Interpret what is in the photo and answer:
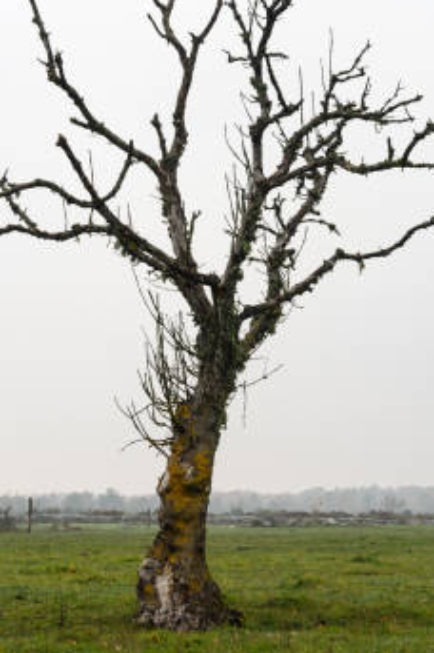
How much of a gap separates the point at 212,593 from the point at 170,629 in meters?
1.22

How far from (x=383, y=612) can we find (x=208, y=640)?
256 inches

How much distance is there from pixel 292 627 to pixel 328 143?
10.3 meters

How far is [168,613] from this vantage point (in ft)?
67.9

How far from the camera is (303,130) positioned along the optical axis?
23390mm

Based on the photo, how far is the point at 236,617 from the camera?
21.7m

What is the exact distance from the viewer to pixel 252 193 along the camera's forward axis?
23.4 m

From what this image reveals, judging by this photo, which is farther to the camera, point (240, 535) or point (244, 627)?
point (240, 535)

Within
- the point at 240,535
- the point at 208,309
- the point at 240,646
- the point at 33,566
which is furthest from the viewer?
the point at 240,535

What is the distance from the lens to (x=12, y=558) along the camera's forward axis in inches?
1629

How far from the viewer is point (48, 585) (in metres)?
29.9

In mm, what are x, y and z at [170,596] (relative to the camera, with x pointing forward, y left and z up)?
(20816, 885, -5121)

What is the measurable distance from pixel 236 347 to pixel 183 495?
3.18m

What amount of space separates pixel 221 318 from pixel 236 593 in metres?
9.33

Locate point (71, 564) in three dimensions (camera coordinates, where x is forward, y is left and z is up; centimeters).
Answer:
(3788, 503, -821)

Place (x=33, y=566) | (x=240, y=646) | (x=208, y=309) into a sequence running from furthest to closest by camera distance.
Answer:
1. (x=33, y=566)
2. (x=208, y=309)
3. (x=240, y=646)

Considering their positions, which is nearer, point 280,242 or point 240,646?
point 240,646

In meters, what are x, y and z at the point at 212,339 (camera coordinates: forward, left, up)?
(22.28, 0.10, -0.27)

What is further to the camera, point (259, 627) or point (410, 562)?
point (410, 562)

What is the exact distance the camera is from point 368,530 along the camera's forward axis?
262ft

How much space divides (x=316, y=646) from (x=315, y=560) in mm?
22968

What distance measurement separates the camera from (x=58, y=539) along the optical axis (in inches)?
2342

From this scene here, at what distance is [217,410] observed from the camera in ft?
73.1
